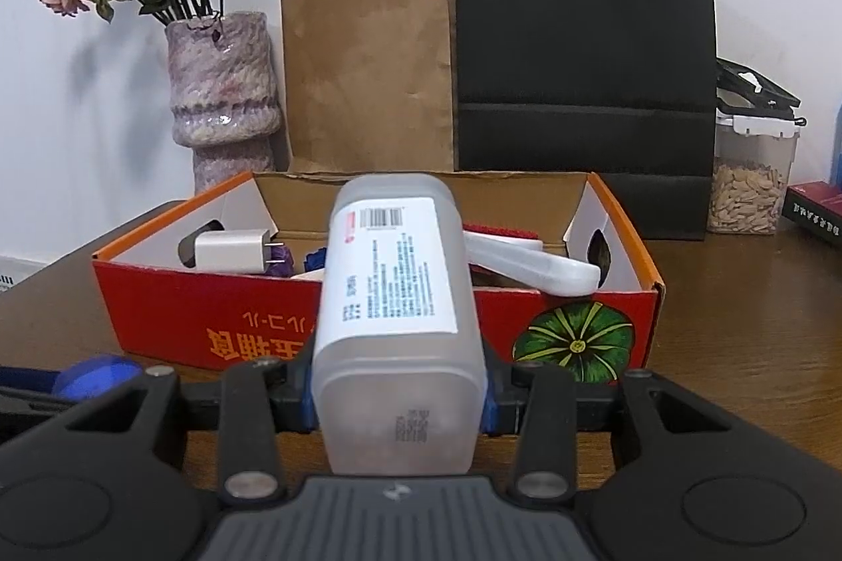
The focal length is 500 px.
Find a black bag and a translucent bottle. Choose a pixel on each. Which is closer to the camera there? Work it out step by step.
Black bag: at (588, 8), depth ≈ 39.5 cm
Translucent bottle: at (399, 375), depth ≈ 9.1 cm
Depths: 9.1 < 39.5
Closer: translucent bottle
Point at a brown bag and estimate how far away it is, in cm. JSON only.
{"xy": [366, 48], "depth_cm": 50.0}
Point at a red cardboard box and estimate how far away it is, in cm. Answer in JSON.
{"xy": [170, 312], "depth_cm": 26.3}
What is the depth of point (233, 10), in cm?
58.4
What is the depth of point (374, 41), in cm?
49.6
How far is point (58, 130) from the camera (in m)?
0.728
